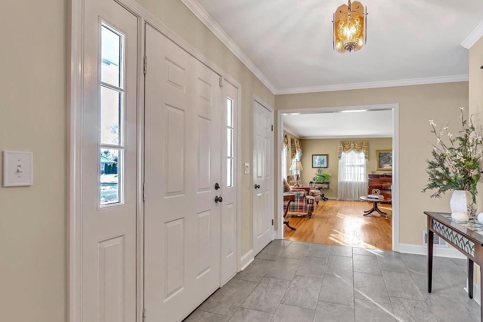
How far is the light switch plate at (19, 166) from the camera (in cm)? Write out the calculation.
Endpoints: (17, 151), (17, 186)
Physical span ≈ 13.1 cm
Span in pixels = 186 - 151 = 35 px
Focal length ≈ 240 px
Distance = focal length * physical span / span in pixels = 240 * 13.1 / 35 = 89.8 cm
